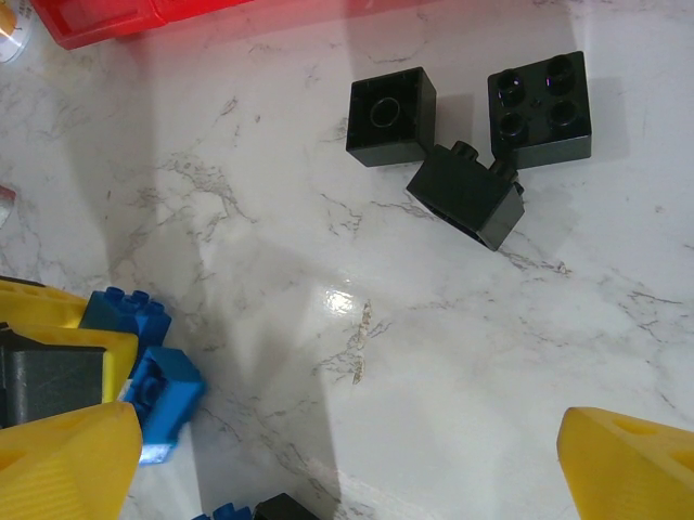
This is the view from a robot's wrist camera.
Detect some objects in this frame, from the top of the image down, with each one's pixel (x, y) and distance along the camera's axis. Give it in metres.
black toy brick: [539, 112], 0.145 m
black toy brick: [393, 116], 0.171 m
black toy brick: [479, 202], 0.138 m
yellow and black object: [21, 301], 0.211 m
yellow and black object: [46, 372], 0.169 m
black toy brick: [38, 380], 0.168 m
blue toy brick: [166, 389], 0.197 m

